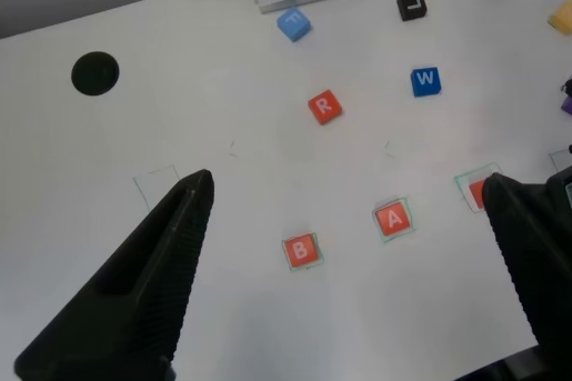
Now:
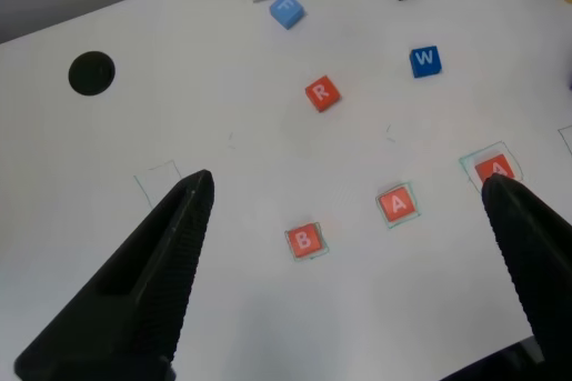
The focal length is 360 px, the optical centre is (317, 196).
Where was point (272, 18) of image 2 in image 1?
[279, 30]
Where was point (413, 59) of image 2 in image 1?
[414, 78]
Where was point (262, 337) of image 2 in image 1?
[255, 344]
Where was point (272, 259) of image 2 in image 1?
[269, 267]
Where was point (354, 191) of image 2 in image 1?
[352, 204]
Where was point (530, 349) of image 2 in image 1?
[513, 364]
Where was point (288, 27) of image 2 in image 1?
[294, 40]
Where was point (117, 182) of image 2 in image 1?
[116, 184]
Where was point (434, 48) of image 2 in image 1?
[435, 69]
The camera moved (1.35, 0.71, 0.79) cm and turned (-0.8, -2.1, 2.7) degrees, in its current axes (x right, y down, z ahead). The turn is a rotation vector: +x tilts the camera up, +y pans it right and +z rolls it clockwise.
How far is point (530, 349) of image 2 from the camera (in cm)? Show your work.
In image 1: (513, 364)
Lens distortion: small
With the camera's turn undone = (513, 364) rotated by (0.8, 2.1, -2.7) degrees = (537, 352)
Shift in x = 537 - 530 = 7 px, too small to triangulate
Depth ≈ 38.5 cm
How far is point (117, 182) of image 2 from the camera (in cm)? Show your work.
In image 1: (116, 184)
Lens distortion: small
With the camera's turn undone = (116, 184) rotated by (0.8, 2.1, -2.7) degrees = (132, 188)
Shift in x = 132 - 117 = 15 px
Pixels from centre = 132 - 317 = -185 px
Depth = (focal length * move right - pixels from centre * move ahead) / shift = (360 * 1.35 - (-185) * 0.79) / 15 = (486 - (-146.15)) / 15 = 632.15 / 15 = 42.1 cm
